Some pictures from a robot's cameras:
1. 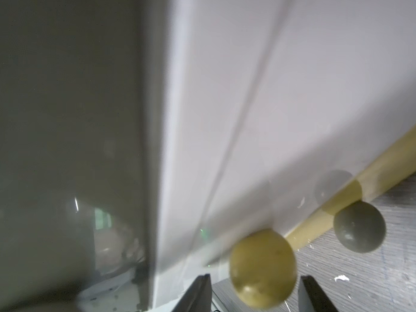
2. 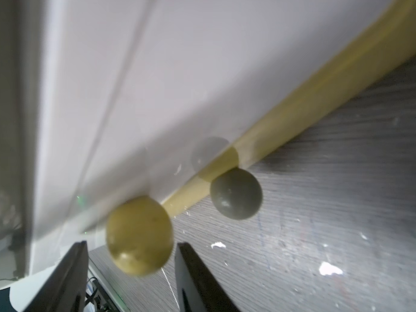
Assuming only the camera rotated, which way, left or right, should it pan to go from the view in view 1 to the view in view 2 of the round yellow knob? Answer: right
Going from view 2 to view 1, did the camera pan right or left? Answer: left
